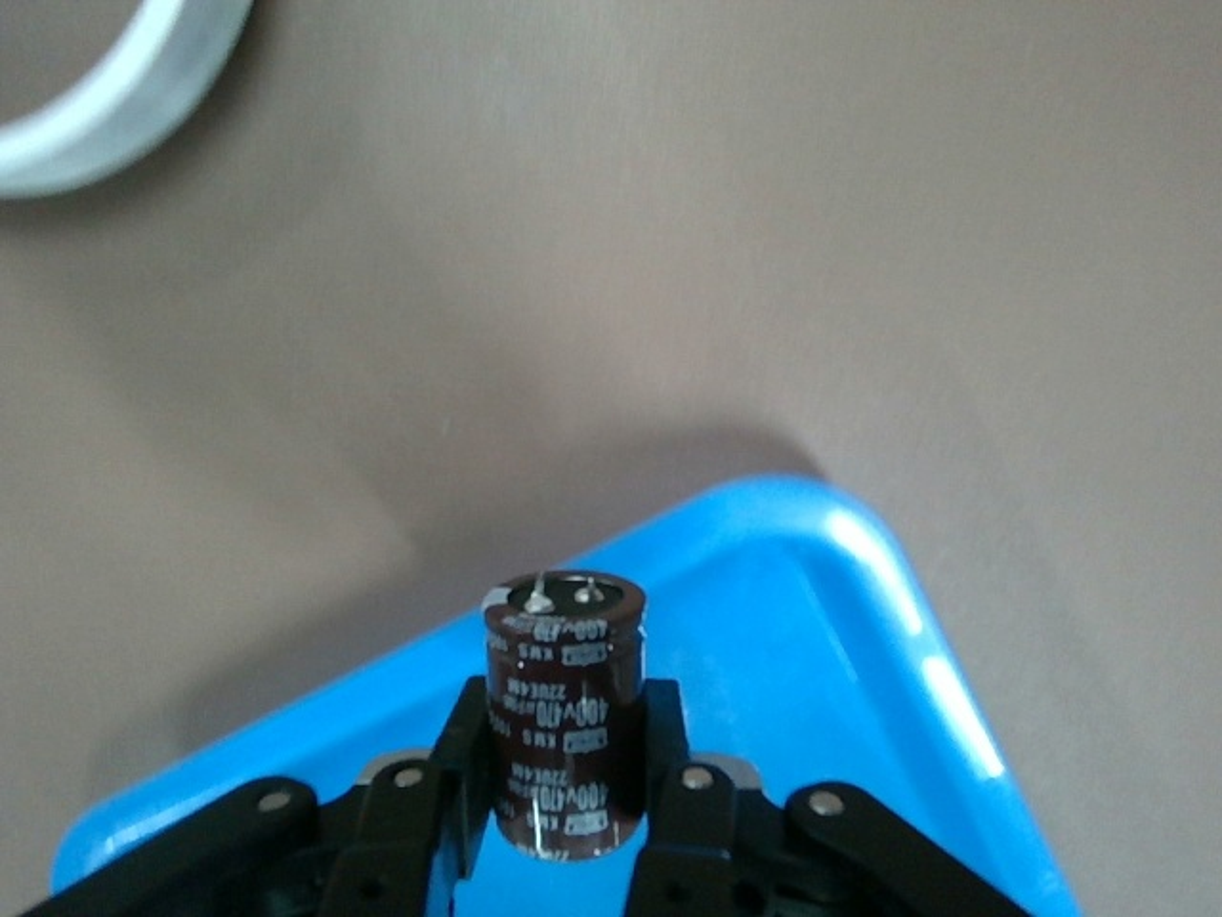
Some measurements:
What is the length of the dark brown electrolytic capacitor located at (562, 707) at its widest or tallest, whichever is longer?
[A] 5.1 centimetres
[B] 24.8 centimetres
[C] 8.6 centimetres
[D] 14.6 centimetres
[A] 5.1 centimetres
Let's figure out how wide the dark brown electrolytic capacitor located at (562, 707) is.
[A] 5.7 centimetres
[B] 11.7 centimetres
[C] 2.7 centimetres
[C] 2.7 centimetres
